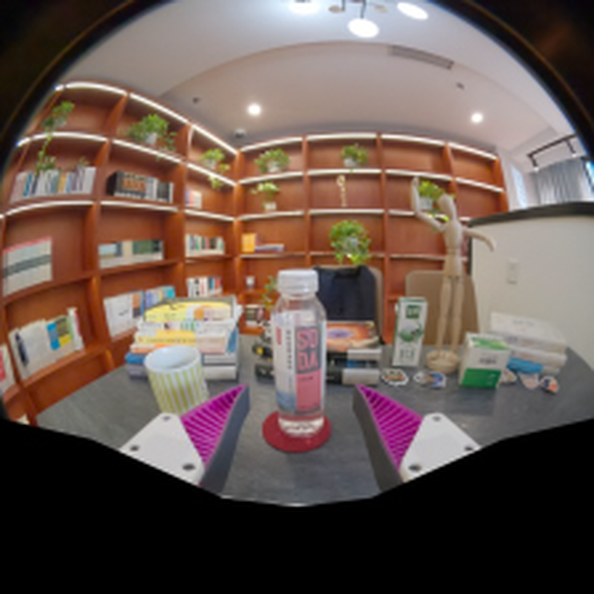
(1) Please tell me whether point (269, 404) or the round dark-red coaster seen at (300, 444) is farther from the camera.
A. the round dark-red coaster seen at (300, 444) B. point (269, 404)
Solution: B. point (269, 404)
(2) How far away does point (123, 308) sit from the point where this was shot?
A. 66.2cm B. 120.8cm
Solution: B. 120.8cm
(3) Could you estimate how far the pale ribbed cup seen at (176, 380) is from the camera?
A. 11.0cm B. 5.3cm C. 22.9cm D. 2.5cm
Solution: C. 22.9cm
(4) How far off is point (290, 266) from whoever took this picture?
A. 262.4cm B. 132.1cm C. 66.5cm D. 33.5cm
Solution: A. 262.4cm
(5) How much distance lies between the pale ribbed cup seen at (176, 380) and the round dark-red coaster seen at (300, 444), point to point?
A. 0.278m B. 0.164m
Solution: B. 0.164m
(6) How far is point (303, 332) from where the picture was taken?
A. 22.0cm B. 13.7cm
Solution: A. 22.0cm
